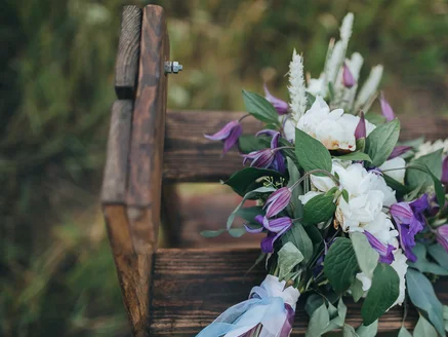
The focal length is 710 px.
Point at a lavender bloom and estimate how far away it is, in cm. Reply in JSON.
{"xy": [409, 222], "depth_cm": 78.2}
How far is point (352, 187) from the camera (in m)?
0.750
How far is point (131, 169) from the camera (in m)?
0.674
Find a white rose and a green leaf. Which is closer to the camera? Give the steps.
White rose: at (331, 125), depth ≈ 77.8 cm
Green leaf: at (424, 298), depth ≈ 85.7 cm
Compare the depths: 77.8 < 85.7
Closer: white rose
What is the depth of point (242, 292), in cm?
86.6
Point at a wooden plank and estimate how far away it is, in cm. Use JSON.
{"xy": [233, 283], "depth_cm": 87.2}
